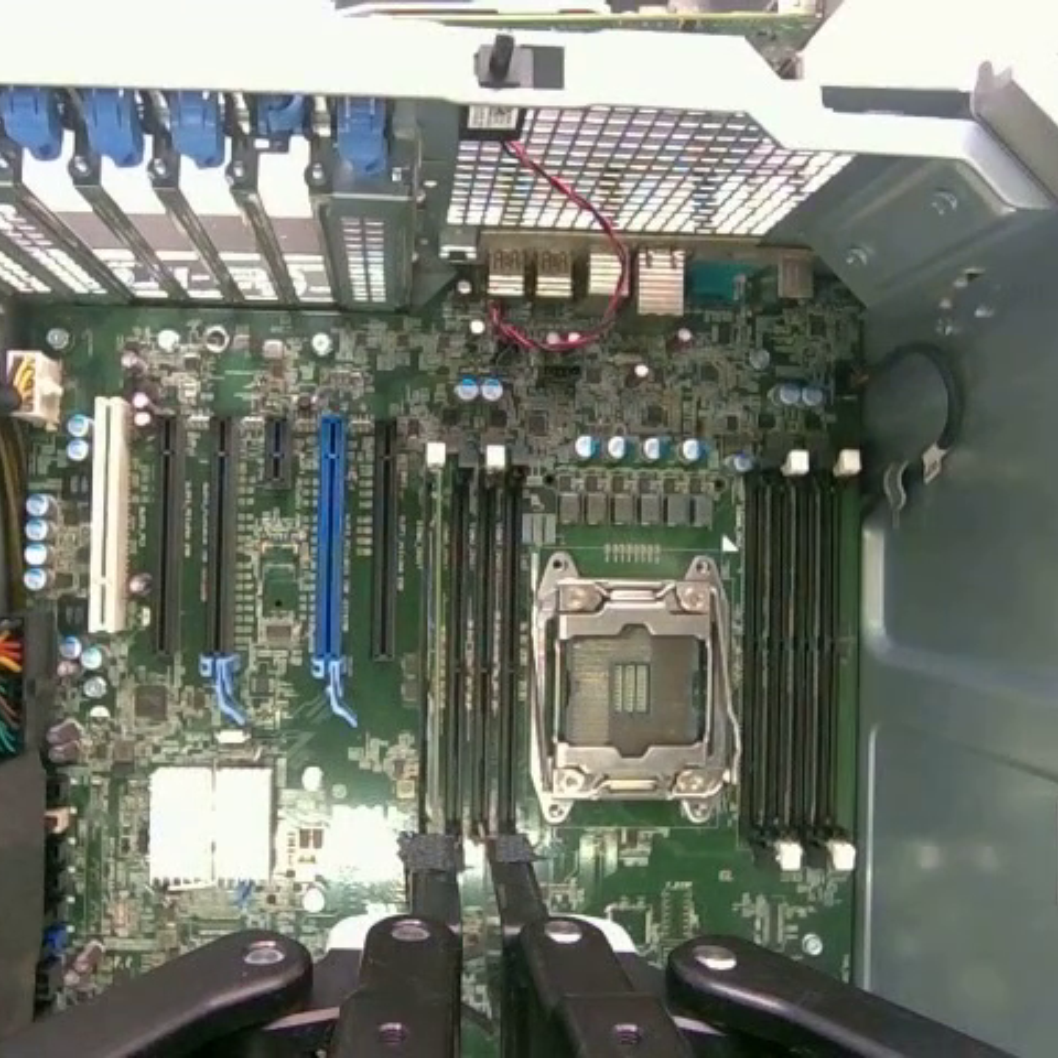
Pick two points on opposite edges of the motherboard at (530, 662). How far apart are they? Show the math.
Actual span ≈ 30.3 cm
Edges: (59, 670), (853, 658)
Apparent span = sqrt((853 - 59)^2 + (670 - 658)^2) = 794 px
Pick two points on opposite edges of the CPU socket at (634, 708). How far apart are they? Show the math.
Actual span ≈ 8.3 cm
Edges: (634, 580), (634, 799)
Apparent span = 799 - 580 = 219 px
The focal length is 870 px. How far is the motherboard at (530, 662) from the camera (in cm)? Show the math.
Depth = focal length * actual span / apparent span = 870 * 30.3 / 794 = 33.2 cm
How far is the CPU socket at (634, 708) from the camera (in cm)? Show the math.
Depth = focal length * actual span / apparent span = 870 * 8.3 / 219 = 33.0 cm
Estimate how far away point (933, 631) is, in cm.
30.2
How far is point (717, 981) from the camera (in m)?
0.098
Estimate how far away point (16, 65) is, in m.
0.182
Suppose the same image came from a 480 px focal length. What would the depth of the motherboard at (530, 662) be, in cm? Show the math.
Depth = focal length * actual span / apparent span = 480 * 30.3 / 794 = 18.3 cm
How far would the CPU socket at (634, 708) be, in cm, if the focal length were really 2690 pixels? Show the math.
Depth = focal length * actual span / apparent span = 2690 * 8.3 / 219 = 101.9 cm
